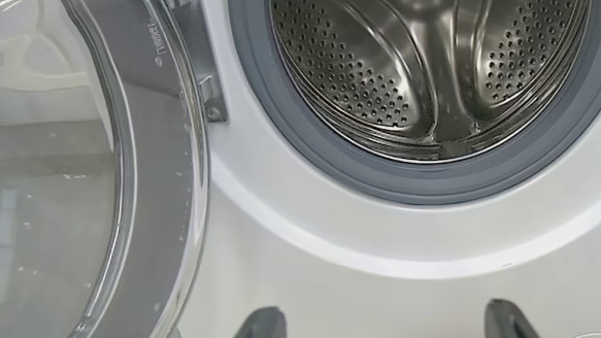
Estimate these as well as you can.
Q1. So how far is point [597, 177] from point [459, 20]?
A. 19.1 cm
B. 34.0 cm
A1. A. 19.1 cm

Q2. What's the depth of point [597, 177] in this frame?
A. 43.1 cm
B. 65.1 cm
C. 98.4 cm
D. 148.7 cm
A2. A. 43.1 cm

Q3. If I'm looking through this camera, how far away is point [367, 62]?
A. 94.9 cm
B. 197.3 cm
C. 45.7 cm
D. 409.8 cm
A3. C. 45.7 cm

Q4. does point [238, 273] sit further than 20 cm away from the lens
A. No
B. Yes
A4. B. Yes

